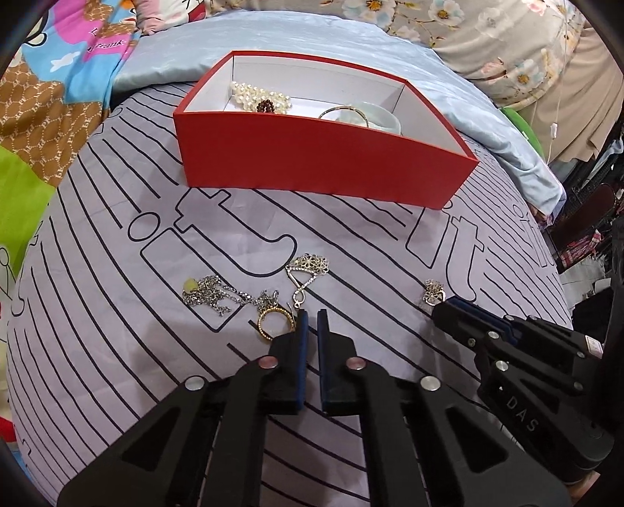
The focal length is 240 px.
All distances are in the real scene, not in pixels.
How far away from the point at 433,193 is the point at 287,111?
184 mm

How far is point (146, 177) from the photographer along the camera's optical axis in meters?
0.159

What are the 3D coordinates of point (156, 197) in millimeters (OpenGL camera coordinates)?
(-119, 43, -153)

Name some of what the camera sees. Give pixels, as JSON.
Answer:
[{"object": "pale jade bangle", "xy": [380, 116]}, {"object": "pearl bracelet", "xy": [259, 99]}, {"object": "silver flower bracelet", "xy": [307, 270]}, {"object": "silver chain", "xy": [210, 294]}, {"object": "gold ring", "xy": [272, 321]}, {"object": "thin gold bangle", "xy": [343, 113]}]

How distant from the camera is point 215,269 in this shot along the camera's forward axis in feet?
0.454

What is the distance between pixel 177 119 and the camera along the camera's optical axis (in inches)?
4.43

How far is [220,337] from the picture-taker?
0.121m

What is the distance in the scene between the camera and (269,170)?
0.521ft

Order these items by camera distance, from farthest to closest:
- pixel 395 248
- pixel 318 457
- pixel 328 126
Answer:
pixel 395 248 → pixel 328 126 → pixel 318 457

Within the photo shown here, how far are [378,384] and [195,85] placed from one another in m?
0.212

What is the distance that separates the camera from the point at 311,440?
0.102m

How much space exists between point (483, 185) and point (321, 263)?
27.1 centimetres

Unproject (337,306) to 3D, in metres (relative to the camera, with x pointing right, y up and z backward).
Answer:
(0.015, -0.032, -0.143)

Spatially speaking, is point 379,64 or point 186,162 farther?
point 379,64

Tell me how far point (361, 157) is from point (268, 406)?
0.151 metres

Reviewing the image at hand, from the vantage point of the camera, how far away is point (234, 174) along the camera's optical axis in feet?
0.521

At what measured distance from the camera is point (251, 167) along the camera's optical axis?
15.5cm

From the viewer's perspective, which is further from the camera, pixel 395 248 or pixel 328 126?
pixel 395 248
